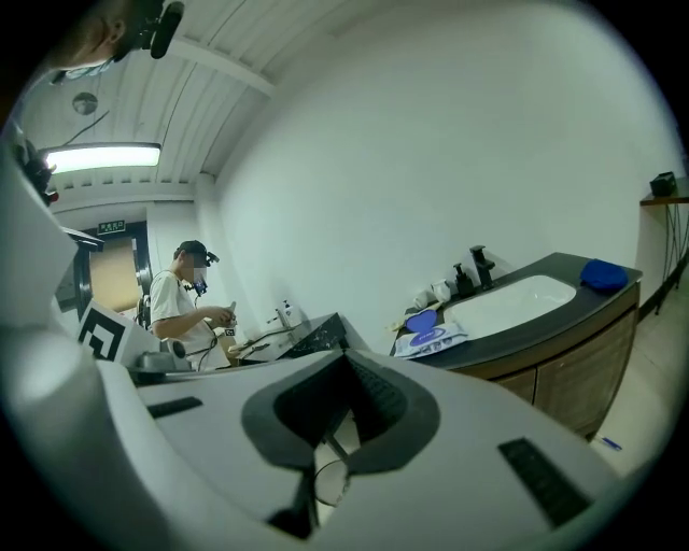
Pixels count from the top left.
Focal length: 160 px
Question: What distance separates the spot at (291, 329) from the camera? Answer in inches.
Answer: 39.9 in

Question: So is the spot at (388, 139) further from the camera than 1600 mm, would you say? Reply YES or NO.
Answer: NO

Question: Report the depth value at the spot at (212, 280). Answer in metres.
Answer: 1.405 m

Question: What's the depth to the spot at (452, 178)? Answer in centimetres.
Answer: 56.2 cm

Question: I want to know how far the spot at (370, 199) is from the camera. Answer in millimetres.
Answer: 765 mm

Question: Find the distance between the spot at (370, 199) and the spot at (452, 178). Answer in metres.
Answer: 0.391 m

